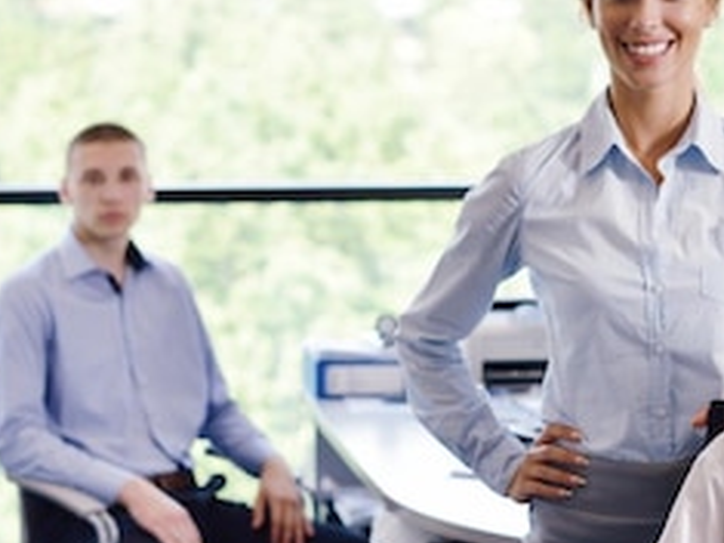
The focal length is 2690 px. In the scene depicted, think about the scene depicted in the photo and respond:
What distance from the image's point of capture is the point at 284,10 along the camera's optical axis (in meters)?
6.01

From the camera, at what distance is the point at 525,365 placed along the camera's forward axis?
511 cm

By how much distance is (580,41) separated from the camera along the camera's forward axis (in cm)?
610

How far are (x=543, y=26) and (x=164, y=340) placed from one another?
1.44 metres

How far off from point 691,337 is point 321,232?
300 cm

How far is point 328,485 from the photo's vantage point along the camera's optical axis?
5636 millimetres

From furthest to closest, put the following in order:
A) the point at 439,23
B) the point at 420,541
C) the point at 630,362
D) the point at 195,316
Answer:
the point at 439,23, the point at 195,316, the point at 420,541, the point at 630,362

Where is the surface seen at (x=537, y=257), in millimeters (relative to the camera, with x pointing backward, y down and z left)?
(-3187, -16, -208)

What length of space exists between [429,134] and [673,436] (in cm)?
300

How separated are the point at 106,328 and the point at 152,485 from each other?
31 centimetres

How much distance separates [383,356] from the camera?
5.36m

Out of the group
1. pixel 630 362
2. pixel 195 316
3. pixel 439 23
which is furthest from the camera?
pixel 439 23

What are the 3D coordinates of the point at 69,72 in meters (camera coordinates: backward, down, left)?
(-5.98, -0.44, 0.64)

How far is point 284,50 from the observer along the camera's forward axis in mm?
6021

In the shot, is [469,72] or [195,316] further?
[469,72]

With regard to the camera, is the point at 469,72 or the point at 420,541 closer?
the point at 420,541

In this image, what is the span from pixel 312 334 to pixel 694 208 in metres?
2.89

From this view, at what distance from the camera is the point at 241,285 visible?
6.04 meters

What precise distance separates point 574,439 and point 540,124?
2999 mm

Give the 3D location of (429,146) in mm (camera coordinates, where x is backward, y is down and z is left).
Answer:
(-6055, -281, -152)

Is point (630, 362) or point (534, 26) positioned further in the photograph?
point (534, 26)

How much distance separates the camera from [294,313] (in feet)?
19.9

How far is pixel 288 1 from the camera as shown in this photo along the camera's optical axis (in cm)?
602
